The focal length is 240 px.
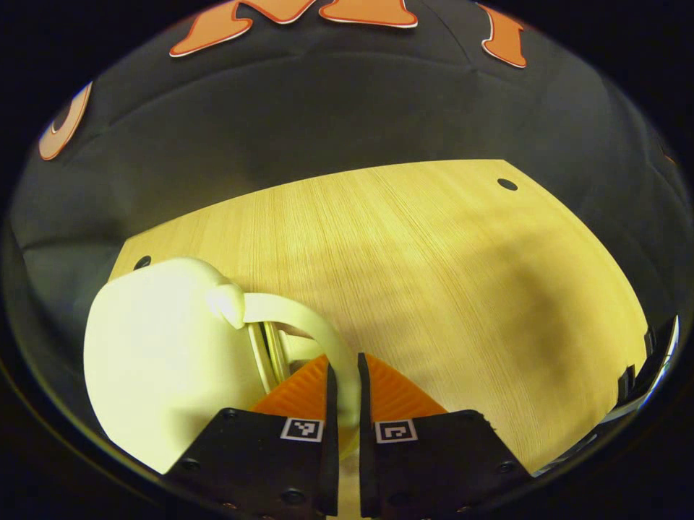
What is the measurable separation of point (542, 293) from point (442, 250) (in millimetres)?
171

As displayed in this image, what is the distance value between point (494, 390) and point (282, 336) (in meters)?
0.22

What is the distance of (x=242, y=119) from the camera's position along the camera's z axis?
26.3 centimetres

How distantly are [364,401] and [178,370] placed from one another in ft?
0.43

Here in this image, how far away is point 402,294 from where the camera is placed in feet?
0.79

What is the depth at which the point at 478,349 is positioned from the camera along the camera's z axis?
0.20 metres

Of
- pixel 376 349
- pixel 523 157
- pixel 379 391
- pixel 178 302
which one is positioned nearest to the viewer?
pixel 379 391

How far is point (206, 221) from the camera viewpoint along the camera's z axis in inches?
13.77

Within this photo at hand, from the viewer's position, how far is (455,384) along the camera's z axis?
6.76 inches

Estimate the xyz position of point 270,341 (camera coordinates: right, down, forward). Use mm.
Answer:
(-58, 69, 157)

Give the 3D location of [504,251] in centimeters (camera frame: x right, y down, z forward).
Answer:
(23.9, -1.6, 29.2)

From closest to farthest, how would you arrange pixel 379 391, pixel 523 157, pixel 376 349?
1. pixel 379 391
2. pixel 376 349
3. pixel 523 157

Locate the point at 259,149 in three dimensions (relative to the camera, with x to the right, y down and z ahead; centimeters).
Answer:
(-14.5, -20.8, 32.4)

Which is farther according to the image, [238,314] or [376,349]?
[376,349]

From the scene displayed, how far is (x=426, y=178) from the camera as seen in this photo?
409 millimetres

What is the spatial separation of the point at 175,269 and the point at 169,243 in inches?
10.13

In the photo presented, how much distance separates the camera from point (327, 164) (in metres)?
0.40

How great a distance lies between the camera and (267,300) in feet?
0.49

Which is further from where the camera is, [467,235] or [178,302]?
[467,235]

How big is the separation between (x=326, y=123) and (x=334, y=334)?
0.36m

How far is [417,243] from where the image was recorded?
292 mm

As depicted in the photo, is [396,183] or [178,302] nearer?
[178,302]

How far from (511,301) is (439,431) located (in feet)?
0.81
